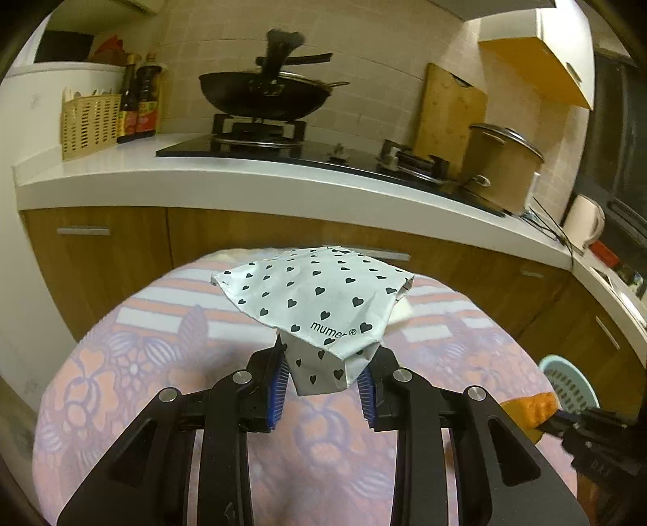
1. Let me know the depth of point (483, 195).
574 mm
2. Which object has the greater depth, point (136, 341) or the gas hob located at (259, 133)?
The gas hob located at (259, 133)
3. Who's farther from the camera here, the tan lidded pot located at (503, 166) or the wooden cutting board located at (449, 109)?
The wooden cutting board
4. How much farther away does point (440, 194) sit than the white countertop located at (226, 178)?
147 mm
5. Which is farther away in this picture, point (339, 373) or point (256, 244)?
Point (256, 244)
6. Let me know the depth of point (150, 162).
264 mm
